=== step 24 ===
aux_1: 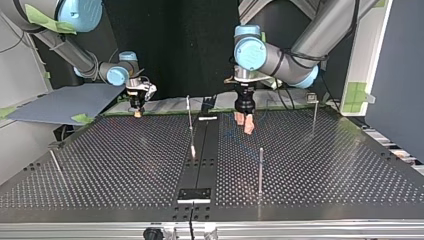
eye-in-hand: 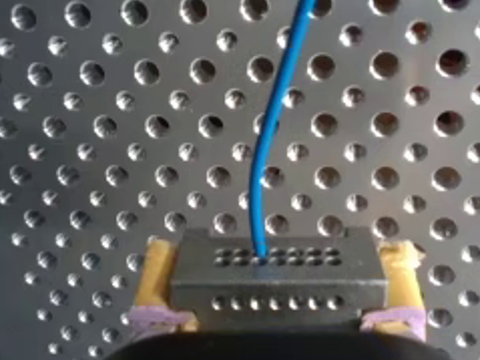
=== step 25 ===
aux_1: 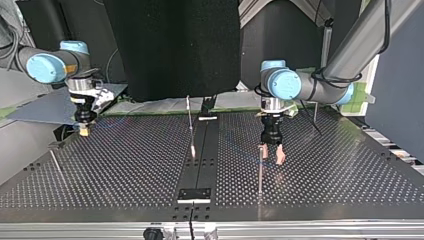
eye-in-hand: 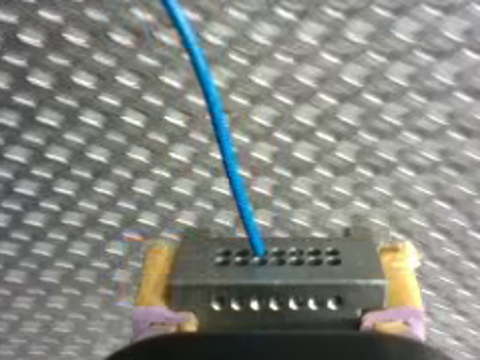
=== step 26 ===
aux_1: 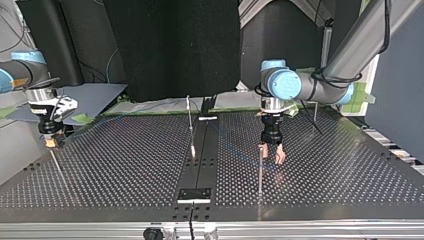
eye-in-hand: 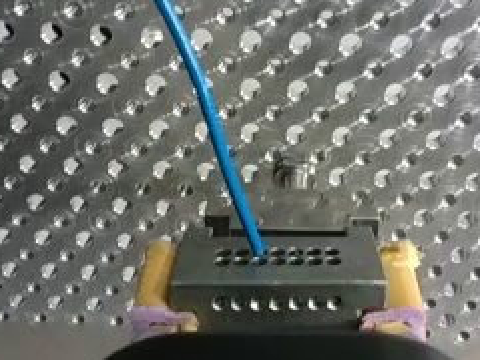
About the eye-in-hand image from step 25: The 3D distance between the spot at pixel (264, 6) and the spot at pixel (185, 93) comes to 5.1 centimetres.
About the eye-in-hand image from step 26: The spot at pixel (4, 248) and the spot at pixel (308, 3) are 19.4 centimetres apart.
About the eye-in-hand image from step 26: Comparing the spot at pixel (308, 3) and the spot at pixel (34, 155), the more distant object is the spot at pixel (34, 155).
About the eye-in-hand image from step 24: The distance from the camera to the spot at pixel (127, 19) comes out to 19.7 centimetres.
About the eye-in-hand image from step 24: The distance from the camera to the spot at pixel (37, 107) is 21.7 centimetres.
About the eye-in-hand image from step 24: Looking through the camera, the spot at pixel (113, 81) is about 20.8 centimetres away.
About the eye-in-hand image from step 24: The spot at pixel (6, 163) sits 23.2 centimetres from the camera.
